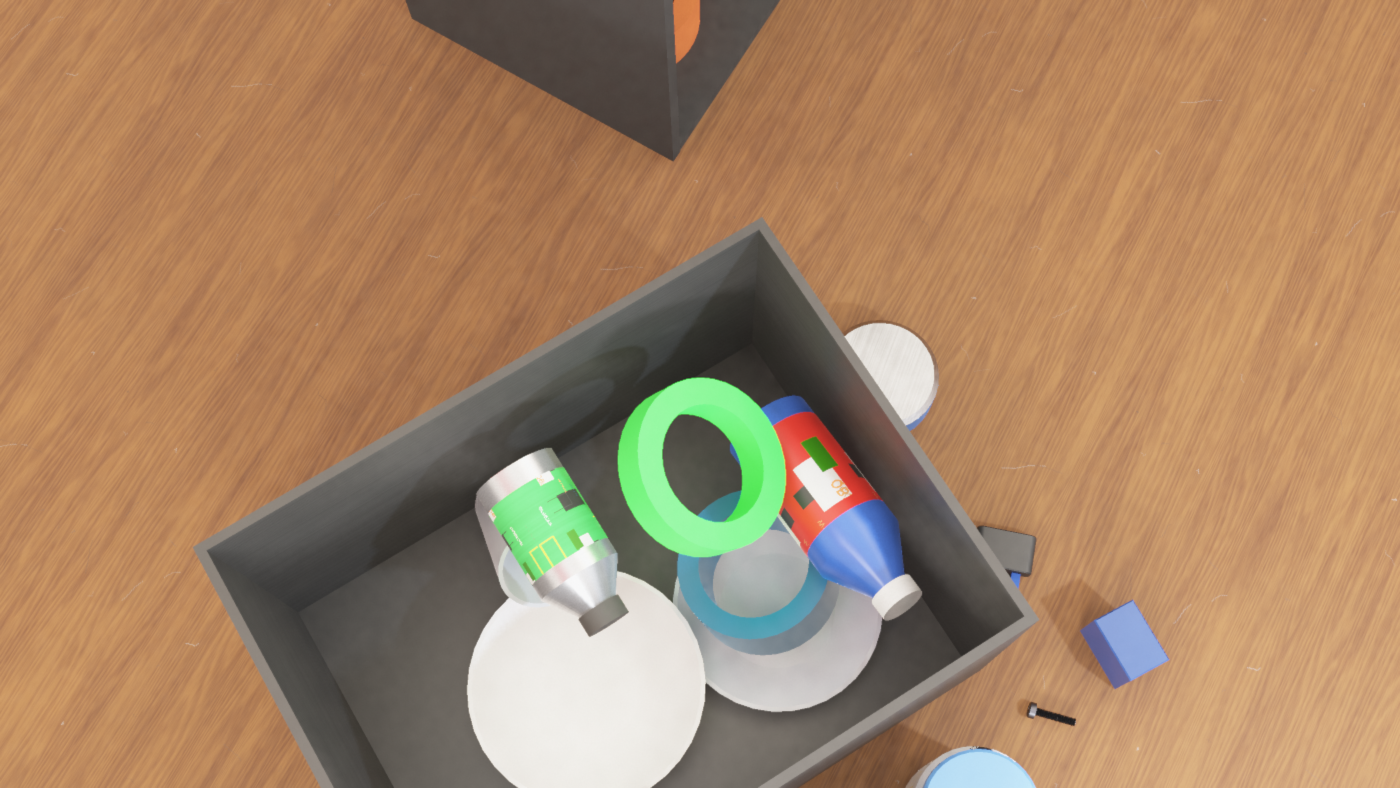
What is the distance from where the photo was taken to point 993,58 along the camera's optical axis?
1.285 meters

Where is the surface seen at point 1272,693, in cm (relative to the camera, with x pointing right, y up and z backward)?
(40.5, -21.2, -113.2)

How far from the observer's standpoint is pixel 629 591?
1.119 m

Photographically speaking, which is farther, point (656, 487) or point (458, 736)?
point (458, 736)

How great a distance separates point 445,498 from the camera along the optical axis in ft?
3.665

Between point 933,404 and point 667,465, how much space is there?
8.06 inches

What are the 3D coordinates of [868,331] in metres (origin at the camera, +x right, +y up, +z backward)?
(0.124, 0.046, -1.179)

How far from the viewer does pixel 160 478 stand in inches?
46.73

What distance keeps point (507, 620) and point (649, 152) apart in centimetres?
39.1

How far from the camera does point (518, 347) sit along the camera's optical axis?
1215mm

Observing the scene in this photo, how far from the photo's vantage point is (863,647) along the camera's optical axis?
3.677ft

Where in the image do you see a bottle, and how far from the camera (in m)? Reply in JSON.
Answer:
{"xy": [556, 539], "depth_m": 0.994}

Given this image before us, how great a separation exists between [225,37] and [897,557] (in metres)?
0.703

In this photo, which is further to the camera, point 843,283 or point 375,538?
point 843,283

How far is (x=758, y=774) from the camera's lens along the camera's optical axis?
1.116m

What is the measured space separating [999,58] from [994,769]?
57.8 centimetres

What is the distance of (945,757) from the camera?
40.76 inches
